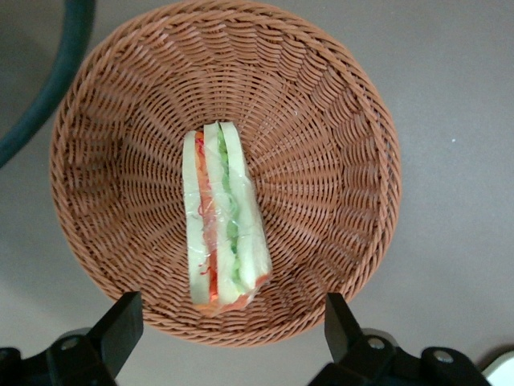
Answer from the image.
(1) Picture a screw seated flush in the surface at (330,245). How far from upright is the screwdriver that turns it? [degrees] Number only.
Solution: 61
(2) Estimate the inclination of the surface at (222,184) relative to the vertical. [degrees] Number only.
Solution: 44
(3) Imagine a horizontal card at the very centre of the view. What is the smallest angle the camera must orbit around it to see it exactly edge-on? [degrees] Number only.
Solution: 76
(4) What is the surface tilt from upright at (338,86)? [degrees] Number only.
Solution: 31
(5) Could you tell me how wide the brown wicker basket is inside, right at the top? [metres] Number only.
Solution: 0.27
